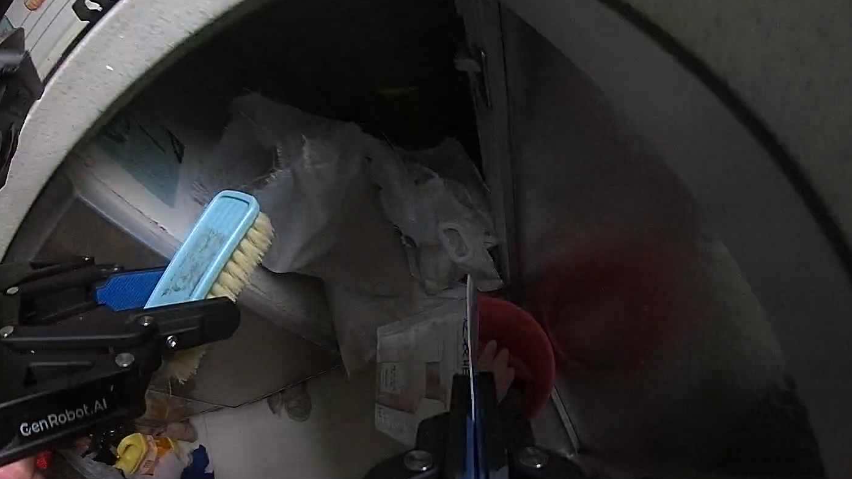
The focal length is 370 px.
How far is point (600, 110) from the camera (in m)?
0.146
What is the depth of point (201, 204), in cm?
34.0
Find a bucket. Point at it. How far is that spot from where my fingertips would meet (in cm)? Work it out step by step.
Where the fingertips would meet: pixel (473, 389), depth ~ 12.9 cm
Bucket: pixel (503, 322), depth ~ 61.7 cm
Forward = object depth - fingertip depth = 61.7 - 12.9 = 48.8 cm
Right of the fingertips ~ 5.3 cm
Down from the fingertips ~ 2.2 cm
Total distance = sqrt(forward**2 + right**2 + down**2) = sqrt(48.8**2 + 5.3**2 + 2.2**2) = 49.1 cm
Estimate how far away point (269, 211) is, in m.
0.366
